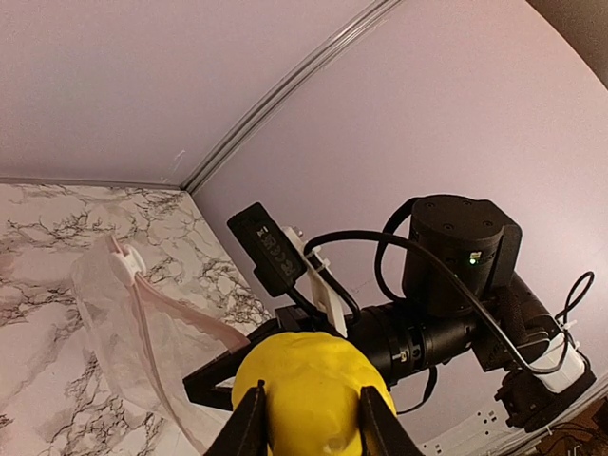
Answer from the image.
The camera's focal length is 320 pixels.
Between pixel (256, 404) and pixel (513, 158), the one that lies farther from the camera is pixel (513, 158).
Between pixel (455, 96) and pixel (201, 43), the one that lies farther from the camera is pixel (455, 96).
Between pixel (180, 144) and pixel (532, 246), the one that lies farther from the camera is pixel (180, 144).
Along the camera's viewing axis, pixel (574, 279) is 515 millimeters out.
The vector from pixel (574, 279) to pixel (455, 96) has a length of 465 millimeters.
